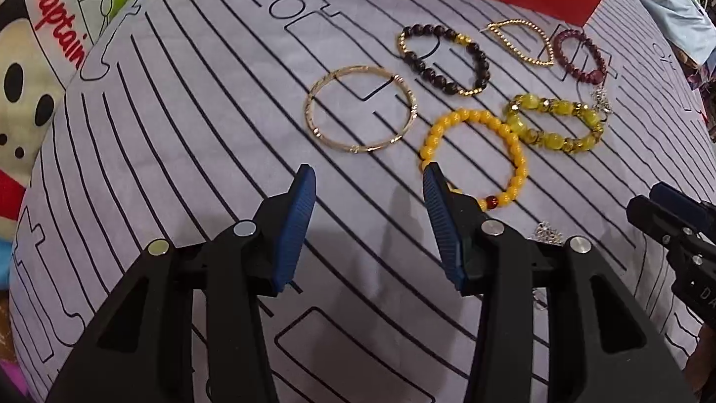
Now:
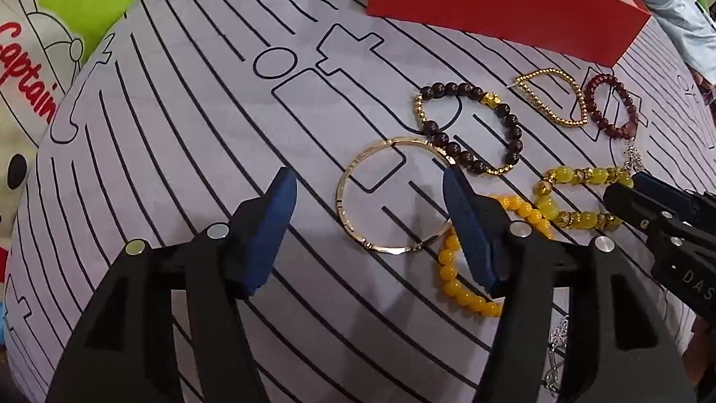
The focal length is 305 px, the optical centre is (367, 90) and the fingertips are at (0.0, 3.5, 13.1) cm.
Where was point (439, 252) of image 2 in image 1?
[420, 149]
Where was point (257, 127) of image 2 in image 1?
[273, 53]
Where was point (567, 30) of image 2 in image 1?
out of view
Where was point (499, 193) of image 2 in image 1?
[471, 108]
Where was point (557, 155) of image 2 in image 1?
[523, 85]
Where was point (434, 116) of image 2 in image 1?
[415, 48]
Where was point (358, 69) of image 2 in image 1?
[354, 13]
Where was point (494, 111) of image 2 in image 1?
[466, 48]
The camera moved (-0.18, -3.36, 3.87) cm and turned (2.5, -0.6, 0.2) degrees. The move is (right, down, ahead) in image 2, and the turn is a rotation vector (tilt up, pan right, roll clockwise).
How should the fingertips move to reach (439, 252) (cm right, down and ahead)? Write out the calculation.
Same point in image 1: (420, 149)
Lens distortion: too large to triangulate
Estimated depth ~ 12.0 cm
Right of the camera ~ 3.2 cm
Down from the camera ~ 7.2 cm
From the fingertips = (right, down, depth) - fingertips = (3.2, 7.2, 12.0) - (0.0, 3.5, 13.1) = (3.2, 3.7, -1.1) cm
Would the fingertips close on that exact spot? no
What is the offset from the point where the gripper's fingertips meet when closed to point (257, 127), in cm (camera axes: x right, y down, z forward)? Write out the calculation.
Same point in image 1: (273, 53)
Lens distortion: small
With the camera's turn undone = (273, 53) rotated by (-2.5, 0.6, -0.2) degrees = (277, 67)
Disparity in y = 67 - 127 = -60 px
Pixels from centre = 67 - 90 = -23 px
Depth = (focal length * move down - pixels from centre * move ahead) / disparity = (305 * (-3.36) - (-23) * 3.87) / (-60) = (-1024.8 - (-89.01)) / (-60) = -935.79 / (-60) = 15.6 cm
Right of the camera ~ -5.9 cm
Down from the camera ~ 2.0 cm
From the fingertips = (right, down, depth) - fingertips = (-5.9, 2.0, 15.6) - (0.0, 3.5, 13.1) = (-5.9, -1.5, 2.5) cm
Would the fingertips close on that exact spot? no
